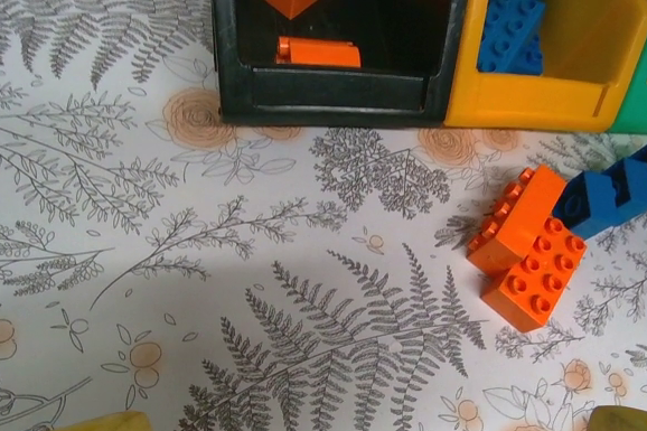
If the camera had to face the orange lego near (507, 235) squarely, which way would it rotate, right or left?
Right.
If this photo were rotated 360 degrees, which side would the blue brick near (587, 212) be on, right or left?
Right.
